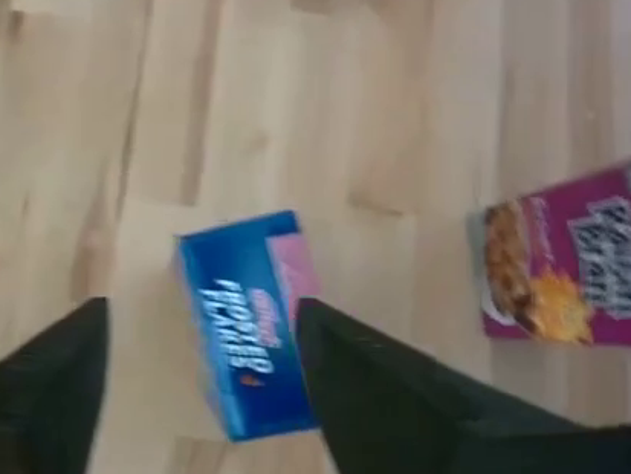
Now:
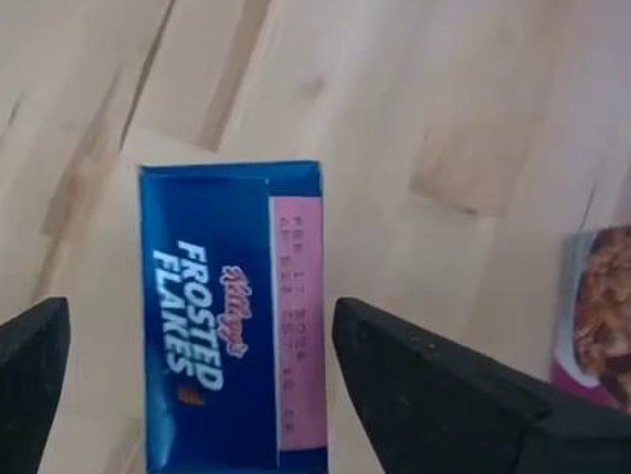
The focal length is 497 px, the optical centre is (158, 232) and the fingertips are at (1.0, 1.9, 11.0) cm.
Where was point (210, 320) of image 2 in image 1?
[254, 328]
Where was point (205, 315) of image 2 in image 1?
[249, 325]
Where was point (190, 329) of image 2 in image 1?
[240, 336]
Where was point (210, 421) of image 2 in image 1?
[267, 394]
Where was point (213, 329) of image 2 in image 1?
[256, 333]
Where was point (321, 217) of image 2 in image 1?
[305, 245]
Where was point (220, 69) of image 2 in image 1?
[185, 141]
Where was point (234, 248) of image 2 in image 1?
[253, 277]
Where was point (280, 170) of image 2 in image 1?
[270, 221]
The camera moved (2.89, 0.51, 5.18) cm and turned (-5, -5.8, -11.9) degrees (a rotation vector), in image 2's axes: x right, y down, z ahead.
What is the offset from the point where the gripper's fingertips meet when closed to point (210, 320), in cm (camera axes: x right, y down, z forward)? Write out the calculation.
In image 1: (254, 328)
Lens distortion: small
Without the rotation = (254, 328) rotated by (5, 5.8, 11.9) degrees = (287, 309)
Shift in x = 287 − 210 = 77 px
Pixels from centre = 287 − 158 = 129 px
Depth = (focal length × move right − pixels from centre × move ahead) ÷ shift = (497 × 2.89 − 129 × 5.18) ÷ 77 = (1436.33 − 668.22) ÷ 77 = 768.11 ÷ 77 = 10.0 cm
Right of the camera = (x − centre x) × depth ÷ focal length = (210 − 158) × 10.0 ÷ 497 = 1.0 cm
Down from the camera = (y − centre y) × depth ÷ focal length = (320 − 232) × 10.0 ÷ 497 = 1.8 cm
From the fingertips = (right, down, depth) − fingertips = (1.0, 1.8, 10.0) − (1.0, 1.9, 11.0) = (0.0, -0.1, -1.0) cm
Between the fingers? yes
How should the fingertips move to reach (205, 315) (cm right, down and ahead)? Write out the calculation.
In image 1: (249, 325)
Lens distortion: small
Without the rotation = (249, 325) rotated by (5, 5.8, 11.9) degrees = (283, 305)
Shift in x = 283 − 205 = 78 px
Pixels from centre = 283 − 158 = 125 px
Depth = (focal length × move right − pixels from centre × move ahead) ÷ shift = (497 × 2.89 − 125 × 5.18) ÷ 78 = (1436.33 − 647.5) ÷ 78 = 788.83 ÷ 78 = 10.1 cm
Right of the camera = (x − centre x) × depth ÷ focal length = (205 − 158) × 10.1 ÷ 497 = 1.0 cm
Down from the camera = (y − centre y) × depth ÷ focal length = (315 − 232) × 10.1 ÷ 497 = 1.7 cm
From the fingertips = (right, down, depth) − fingertips = (1.0, 1.7, 10.1) − (1.0, 1.9, 11.0) = (0.0, -0.2, -0.9) cm
Between the fingers? yes
